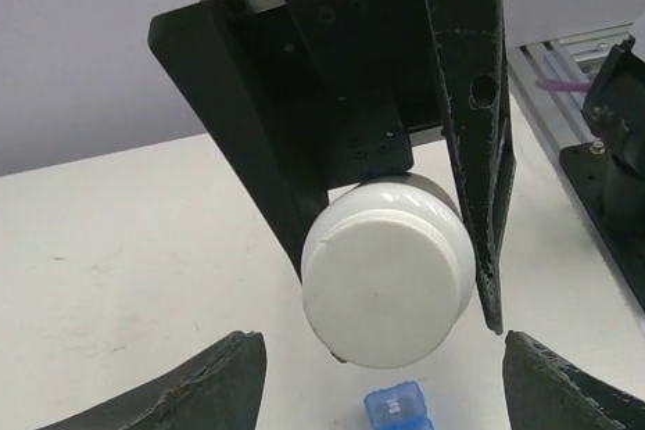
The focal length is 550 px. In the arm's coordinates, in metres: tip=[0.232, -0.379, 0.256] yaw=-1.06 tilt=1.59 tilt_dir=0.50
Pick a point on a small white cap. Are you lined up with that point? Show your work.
Small white cap: at (387, 253)
Going straight down, the gripper lands at: (380, 345)
Offset right in the image ≈ 0.006 m
Offset up in the image ≈ 0.005 m
Image right, in the arm's axes = (cos(yaw), sin(yaw)) = (cos(-1.06), sin(-1.06)) = (0.489, -0.872)
Image up, in the arm's axes = (-sin(yaw), cos(yaw)) = (0.872, 0.489)
Move = offset right · image right + offset up · image up = 0.006 · (0.489, -0.872) + 0.005 · (0.872, 0.489) = (0.007, -0.003) m
Goal = tip + move = (0.232, -0.379) + (0.007, -0.003) = (0.239, -0.382) m
Length of the move = √(0.007² + (-0.003)²) = 0.008 m
Lined up (within 0.02 m)? 0.008 < 0.02, so yes
